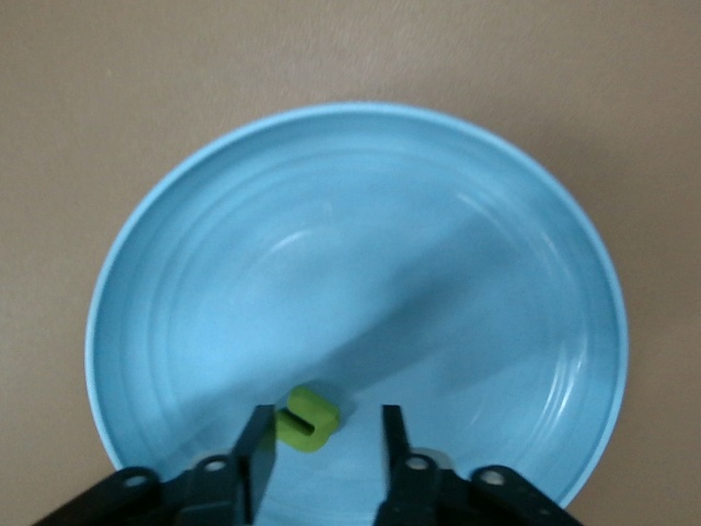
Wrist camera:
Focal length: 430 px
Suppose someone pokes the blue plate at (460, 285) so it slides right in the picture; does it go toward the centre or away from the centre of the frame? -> away from the centre
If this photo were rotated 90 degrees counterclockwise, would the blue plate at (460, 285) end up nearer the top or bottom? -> top
